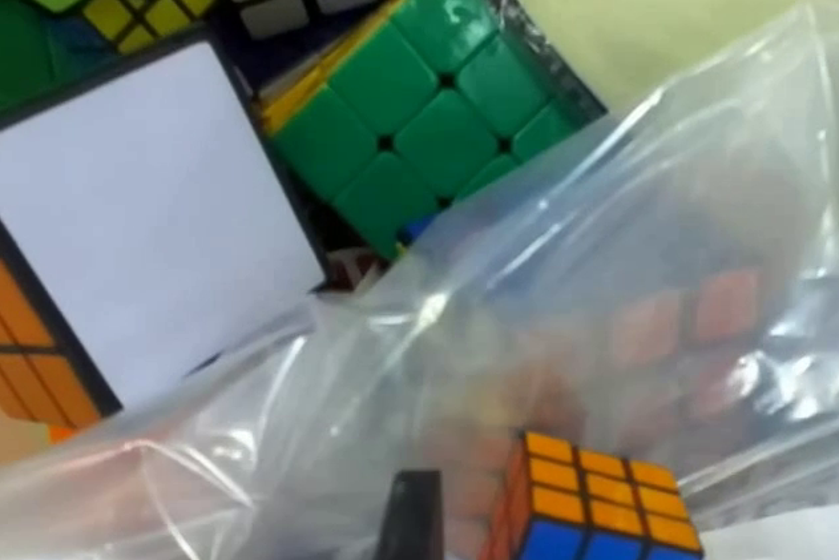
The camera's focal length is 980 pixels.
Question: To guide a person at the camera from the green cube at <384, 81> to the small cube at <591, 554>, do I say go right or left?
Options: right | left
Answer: right

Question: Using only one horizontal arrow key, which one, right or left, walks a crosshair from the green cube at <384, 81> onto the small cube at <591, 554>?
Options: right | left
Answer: right

